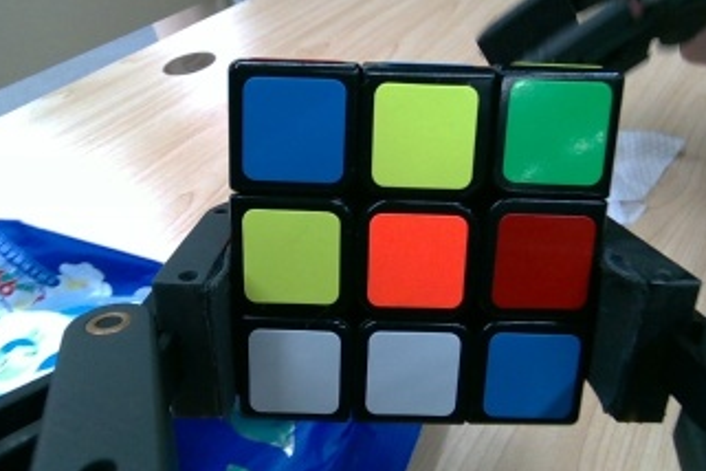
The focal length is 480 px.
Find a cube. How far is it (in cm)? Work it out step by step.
Position in the image: (416, 249)
Endpoints: (231, 238), (600, 246)
Size in the image = √((600 - 231)² + (246 - 238)²) = 369 px
Physical size ≈ 6.2 cm
Depth = focal length · physical size / size in the image = 480 · 6.2 / 369 = 8.1 cm
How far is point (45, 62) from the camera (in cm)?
138.5
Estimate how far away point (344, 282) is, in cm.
8.2
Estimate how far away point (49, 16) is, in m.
1.358
